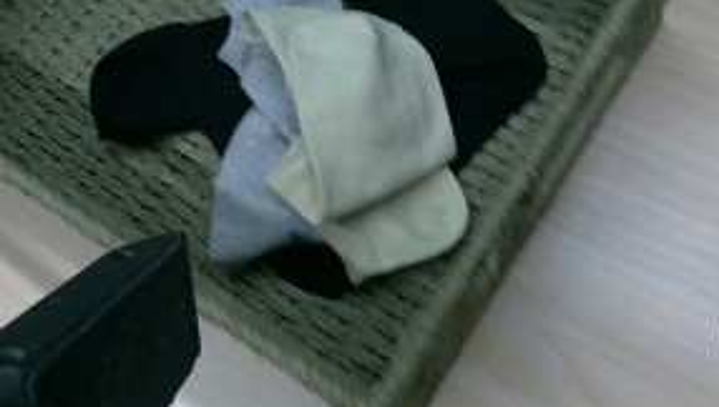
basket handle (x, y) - no basket handle in this image
